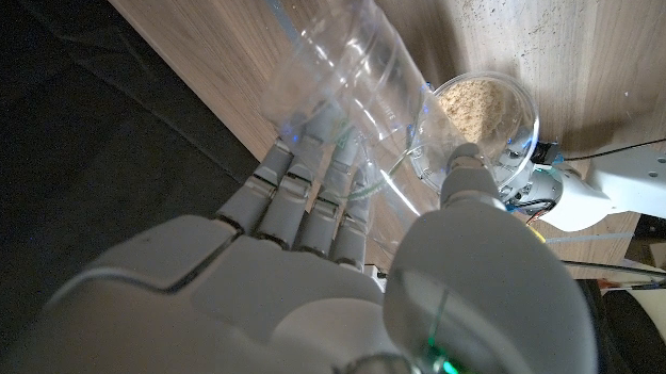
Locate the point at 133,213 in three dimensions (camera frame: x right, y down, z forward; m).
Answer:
(-0.323, 0.041, 0.391)

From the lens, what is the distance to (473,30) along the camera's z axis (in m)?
0.322

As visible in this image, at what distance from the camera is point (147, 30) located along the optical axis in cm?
43.3

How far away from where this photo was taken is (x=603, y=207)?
31.0 cm

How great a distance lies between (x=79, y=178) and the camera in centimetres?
35.2

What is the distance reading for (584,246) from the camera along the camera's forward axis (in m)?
0.555

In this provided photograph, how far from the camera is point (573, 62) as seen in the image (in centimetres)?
32.0

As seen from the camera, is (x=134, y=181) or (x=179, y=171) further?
(x=179, y=171)

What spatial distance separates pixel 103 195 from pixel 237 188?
22.1 centimetres

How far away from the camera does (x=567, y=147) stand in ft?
1.317

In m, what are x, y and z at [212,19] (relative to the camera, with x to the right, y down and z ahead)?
(-0.192, -0.246, 0.394)

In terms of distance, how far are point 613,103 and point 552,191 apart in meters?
0.174

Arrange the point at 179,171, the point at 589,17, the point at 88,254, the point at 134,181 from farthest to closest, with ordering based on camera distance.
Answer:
the point at 179,171
the point at 134,181
the point at 88,254
the point at 589,17

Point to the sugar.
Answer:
(475, 106)

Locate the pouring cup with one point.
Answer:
(340, 70)

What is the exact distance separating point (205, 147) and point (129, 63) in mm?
171

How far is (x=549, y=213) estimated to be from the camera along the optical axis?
31.6cm

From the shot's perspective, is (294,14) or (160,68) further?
(160,68)
